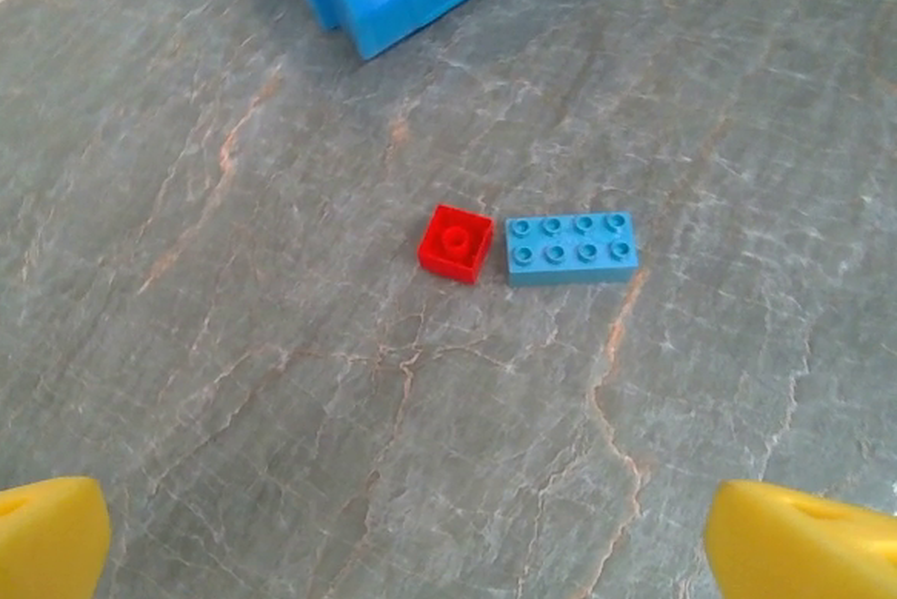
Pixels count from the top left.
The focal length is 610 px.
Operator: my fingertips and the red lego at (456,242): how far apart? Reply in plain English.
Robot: That's about 24.4 cm.
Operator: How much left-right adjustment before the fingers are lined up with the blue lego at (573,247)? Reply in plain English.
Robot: That's 8.5 cm right.
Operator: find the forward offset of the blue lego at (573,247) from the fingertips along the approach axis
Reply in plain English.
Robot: About 21.9 cm.
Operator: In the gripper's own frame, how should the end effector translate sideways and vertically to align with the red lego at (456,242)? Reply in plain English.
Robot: Go 2.7 cm right and 5.1 cm down.
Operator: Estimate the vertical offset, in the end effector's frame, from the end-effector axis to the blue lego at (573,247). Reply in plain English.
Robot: It's 4.6 cm down in the gripper's frame.
